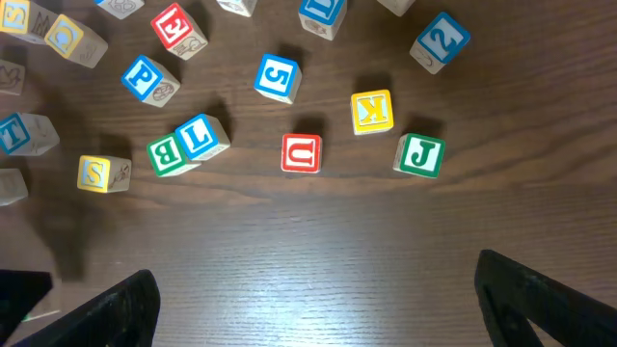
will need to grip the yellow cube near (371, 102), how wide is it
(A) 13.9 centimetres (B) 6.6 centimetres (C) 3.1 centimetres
(C)
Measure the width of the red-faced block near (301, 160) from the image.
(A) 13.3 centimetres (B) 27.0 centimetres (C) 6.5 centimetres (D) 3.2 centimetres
(D)
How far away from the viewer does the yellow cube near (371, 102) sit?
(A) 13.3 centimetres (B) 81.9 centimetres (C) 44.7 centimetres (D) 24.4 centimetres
(D)
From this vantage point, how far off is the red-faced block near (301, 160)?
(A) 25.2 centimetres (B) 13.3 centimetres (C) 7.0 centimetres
(A)
